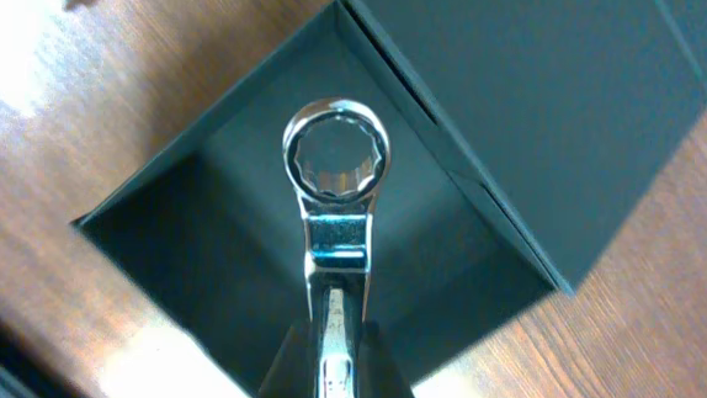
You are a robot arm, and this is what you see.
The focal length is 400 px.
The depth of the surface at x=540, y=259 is 22 cm.
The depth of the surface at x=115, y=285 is 30 cm.
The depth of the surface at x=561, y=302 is 32 cm.
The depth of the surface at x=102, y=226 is 22 cm.
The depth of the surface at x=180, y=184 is 28 cm.
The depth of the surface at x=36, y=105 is 26 cm.
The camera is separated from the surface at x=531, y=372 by 33 cm.
